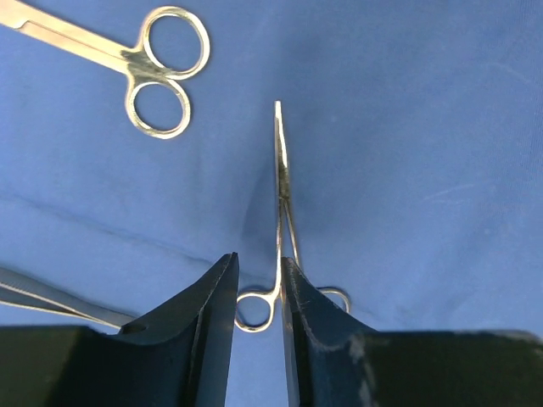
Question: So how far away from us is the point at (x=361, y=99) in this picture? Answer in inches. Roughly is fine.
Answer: The camera is 6 inches from the point at (x=361, y=99).

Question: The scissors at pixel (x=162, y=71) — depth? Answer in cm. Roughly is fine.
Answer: Its depth is about 14 centimetres.

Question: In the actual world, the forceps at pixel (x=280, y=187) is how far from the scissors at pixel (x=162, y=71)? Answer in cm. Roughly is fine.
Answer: Estimated: 7 centimetres.

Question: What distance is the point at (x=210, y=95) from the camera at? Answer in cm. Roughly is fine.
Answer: Maybe 14 centimetres.

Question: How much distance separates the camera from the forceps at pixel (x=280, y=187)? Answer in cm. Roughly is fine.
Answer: 16 centimetres, roughly.

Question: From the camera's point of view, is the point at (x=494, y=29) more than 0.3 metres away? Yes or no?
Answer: no

